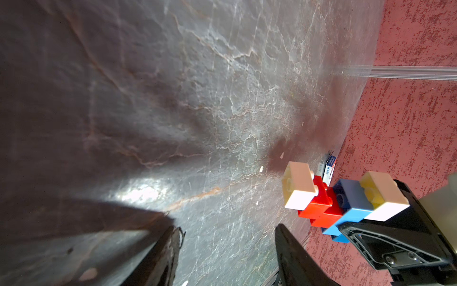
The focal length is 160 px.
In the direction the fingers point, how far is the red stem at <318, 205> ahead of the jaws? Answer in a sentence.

The approach-axis offset between the TCP and the red stem at <318, 205> is 1.9 inches.

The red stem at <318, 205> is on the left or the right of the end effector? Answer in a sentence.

With respect to the fingers, the red stem at <318, 205> is located on the right.

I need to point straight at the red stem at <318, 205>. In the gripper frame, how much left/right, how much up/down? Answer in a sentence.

Aligning the claw with the red stem at <318, 205> in gripper coordinates takes 3.4 inches right and 1.2 inches down.

